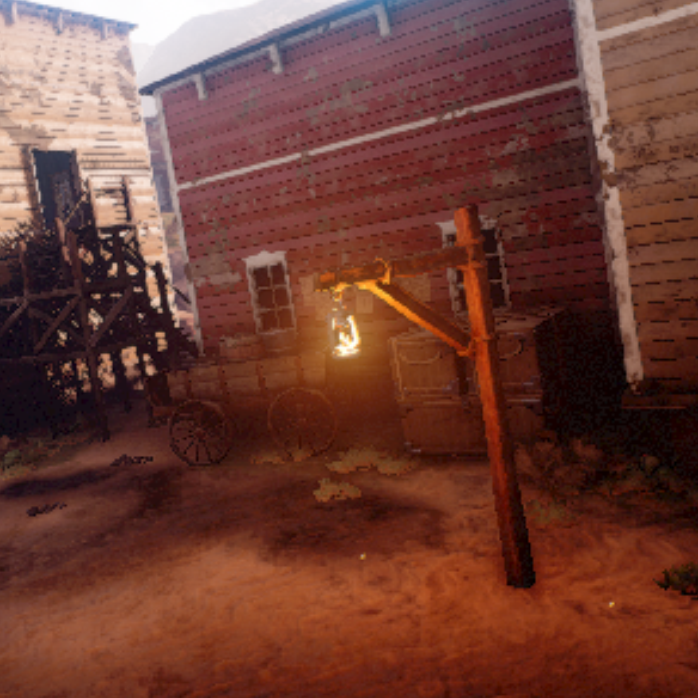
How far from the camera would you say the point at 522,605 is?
22.9 ft

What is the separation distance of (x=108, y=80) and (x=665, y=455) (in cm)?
1868

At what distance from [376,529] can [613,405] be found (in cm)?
423

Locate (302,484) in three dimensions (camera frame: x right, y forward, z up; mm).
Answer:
(-748, 11121, -1918)

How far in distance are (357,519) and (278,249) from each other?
261 inches

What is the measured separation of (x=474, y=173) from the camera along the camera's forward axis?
12.7 metres

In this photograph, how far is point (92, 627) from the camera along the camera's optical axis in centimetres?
727

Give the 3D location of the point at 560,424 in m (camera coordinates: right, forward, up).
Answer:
(2.84, 11.55, -1.03)

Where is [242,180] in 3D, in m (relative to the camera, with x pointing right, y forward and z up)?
(-2.14, 14.65, 3.30)

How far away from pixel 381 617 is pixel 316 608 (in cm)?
64

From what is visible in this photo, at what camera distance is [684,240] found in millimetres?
8920

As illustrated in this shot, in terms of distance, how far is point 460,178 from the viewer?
12.8 m

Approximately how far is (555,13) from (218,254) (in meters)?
7.28

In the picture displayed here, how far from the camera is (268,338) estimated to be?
1322 cm

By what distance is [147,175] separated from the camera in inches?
904

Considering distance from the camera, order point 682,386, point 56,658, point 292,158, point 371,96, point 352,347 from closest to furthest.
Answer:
point 352,347
point 56,658
point 682,386
point 371,96
point 292,158

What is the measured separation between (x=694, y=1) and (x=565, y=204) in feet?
13.2

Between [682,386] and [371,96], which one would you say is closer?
[682,386]

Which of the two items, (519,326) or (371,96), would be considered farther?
(371,96)

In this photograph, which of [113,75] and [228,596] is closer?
[228,596]

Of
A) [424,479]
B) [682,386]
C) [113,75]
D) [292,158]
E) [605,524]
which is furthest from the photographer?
[113,75]

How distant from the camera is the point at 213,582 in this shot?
26.3ft

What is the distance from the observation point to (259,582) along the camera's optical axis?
797cm
